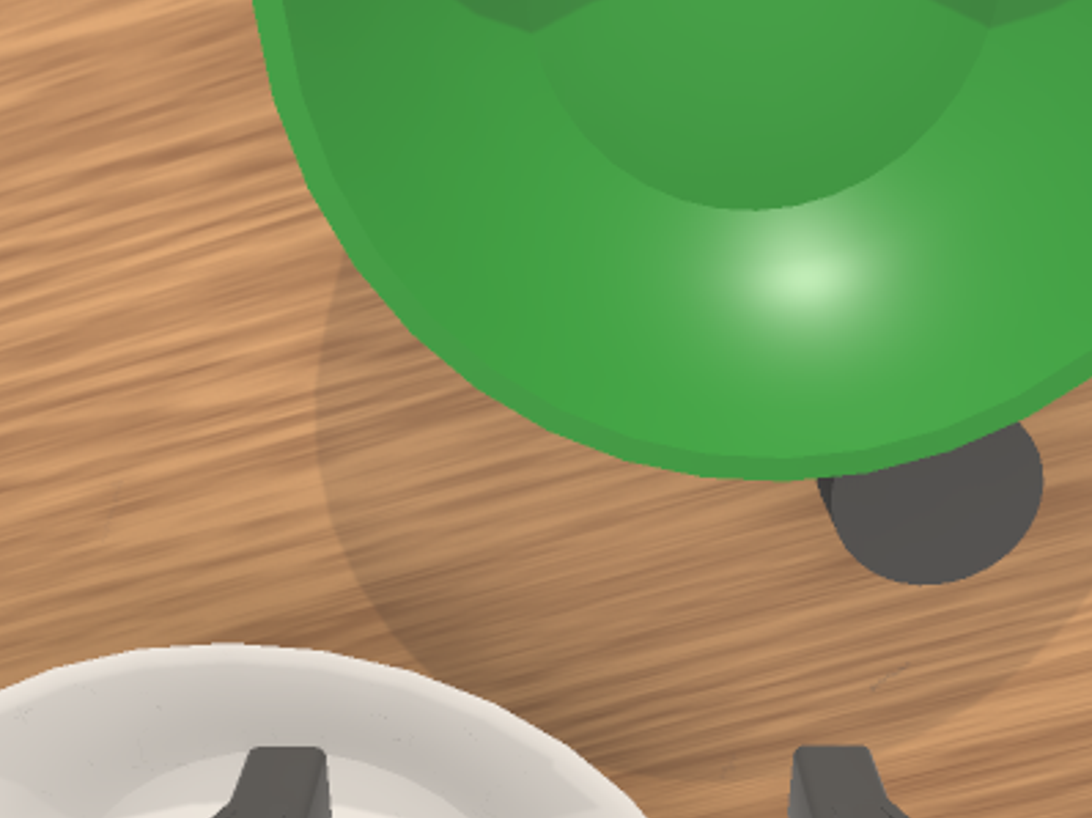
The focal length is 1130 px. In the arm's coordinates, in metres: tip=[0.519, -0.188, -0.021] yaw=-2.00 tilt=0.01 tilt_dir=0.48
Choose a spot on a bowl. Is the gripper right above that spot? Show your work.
Bowl: pixel (794, 138)
Spot straight below the gripper: (563, 593)
Gap right in the picture ≈ 0.029 m
Gap up in the picture ≈ 0.069 m
Picture right, in the arm's axes = (cos(yaw), sin(yaw)) = (cos(-2.00), sin(-2.00)) = (-0.416, -0.909)
Picture up, in the arm's axes = (-sin(yaw), cos(yaw)) = (0.909, -0.416)
Move = gap right × picture right + gap up × picture up = 0.029 × (-0.416, -0.909) + 0.069 × (0.909, -0.416) = (0.051, -0.055) m
Target = tip + move = (0.519, -0.188) + (0.051, -0.055) = (0.570, -0.243) m
Distance to move = √(0.051² + (-0.055)²) = 0.075 m
Lined up (within 0.02 m)? 0.075 ≥ 0.02, so no
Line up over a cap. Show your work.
Cap: pixel (939, 509)
Spot straight below the gripper: (563, 593)
Gap right in the picture ≈ 0.051 m
Gap up in the picture ≈ 0.021 m
Picture right, in the arm's axes = (cos(yaw), sin(yaw)) = (cos(-2.00), sin(-2.00)) = (-0.416, -0.909)
Picture up, in the arm's axes = (-sin(yaw), cos(yaw)) = (0.909, -0.416)
Move = gap right × picture right + gap up × picture up = 0.051 × (-0.416, -0.909) + 0.021 × (0.909, -0.416) = (-0.002, -0.055) m
Target = tip + move = (0.519, -0.188) + (-0.002, -0.055) = (0.517, -0.243) m
Distance to move = √((-0.002)² + (-0.055)²) = 0.055 m
Lined up already (within 0.02 m)? 0.055 ≥ 0.02, so no
